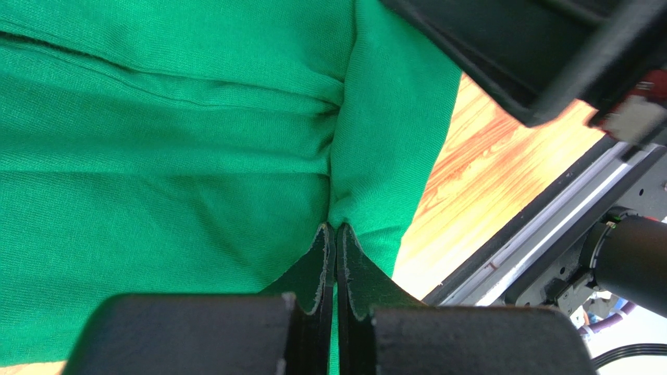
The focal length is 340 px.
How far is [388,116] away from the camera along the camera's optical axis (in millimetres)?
139

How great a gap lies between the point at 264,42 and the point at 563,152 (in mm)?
214

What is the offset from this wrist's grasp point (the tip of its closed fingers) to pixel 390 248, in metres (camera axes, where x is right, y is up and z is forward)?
(0.025, -0.008, 0.009)

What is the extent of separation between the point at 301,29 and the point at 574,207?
0.824 ft

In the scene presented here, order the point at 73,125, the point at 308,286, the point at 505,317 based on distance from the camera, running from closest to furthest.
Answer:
1. the point at 505,317
2. the point at 308,286
3. the point at 73,125

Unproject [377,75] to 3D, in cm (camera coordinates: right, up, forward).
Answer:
(1.6, 4.7, 13.7)

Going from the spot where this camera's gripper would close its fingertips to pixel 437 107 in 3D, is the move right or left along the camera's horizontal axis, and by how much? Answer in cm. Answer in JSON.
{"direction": "right", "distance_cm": 4.3}

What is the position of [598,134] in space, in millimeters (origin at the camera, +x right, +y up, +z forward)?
(191, 41, 245)

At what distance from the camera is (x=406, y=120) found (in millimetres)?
141

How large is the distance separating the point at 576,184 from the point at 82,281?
32.7cm

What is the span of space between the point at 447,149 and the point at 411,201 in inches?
2.06

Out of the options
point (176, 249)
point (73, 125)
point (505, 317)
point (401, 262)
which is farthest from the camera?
point (401, 262)

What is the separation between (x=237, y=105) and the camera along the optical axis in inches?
5.02

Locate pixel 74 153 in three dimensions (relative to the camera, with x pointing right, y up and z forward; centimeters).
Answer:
(-8.3, 1.2, 10.5)

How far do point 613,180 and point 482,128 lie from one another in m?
0.162

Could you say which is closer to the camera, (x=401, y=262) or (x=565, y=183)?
(x=401, y=262)

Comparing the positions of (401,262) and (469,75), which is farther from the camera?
(401,262)

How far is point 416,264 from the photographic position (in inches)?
7.81

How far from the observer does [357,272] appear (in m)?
0.091

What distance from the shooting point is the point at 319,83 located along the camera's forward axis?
0.138 metres

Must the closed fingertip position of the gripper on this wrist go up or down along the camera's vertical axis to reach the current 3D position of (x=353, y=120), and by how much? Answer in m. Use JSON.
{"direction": "up", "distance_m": 0.048}

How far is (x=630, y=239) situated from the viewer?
23.7 cm

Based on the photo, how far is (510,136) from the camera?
205mm

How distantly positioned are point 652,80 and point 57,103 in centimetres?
17.0

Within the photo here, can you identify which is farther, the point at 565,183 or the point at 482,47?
the point at 565,183

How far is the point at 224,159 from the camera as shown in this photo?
0.128 metres

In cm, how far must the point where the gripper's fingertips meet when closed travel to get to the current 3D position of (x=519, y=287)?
16.7
